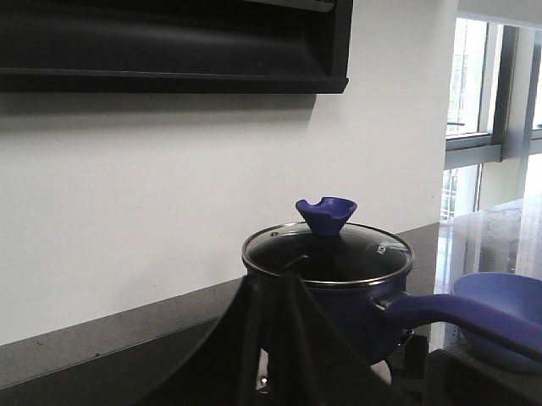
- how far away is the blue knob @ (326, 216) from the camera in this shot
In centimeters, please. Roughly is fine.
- 38 centimeters.
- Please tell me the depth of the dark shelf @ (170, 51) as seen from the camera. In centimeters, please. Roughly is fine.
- 51 centimeters.
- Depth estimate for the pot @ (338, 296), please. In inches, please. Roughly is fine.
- 13 inches.
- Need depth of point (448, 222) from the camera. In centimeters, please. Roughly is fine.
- 94 centimeters.
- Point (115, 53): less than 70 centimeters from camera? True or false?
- True.
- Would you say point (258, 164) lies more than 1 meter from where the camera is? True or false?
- False.
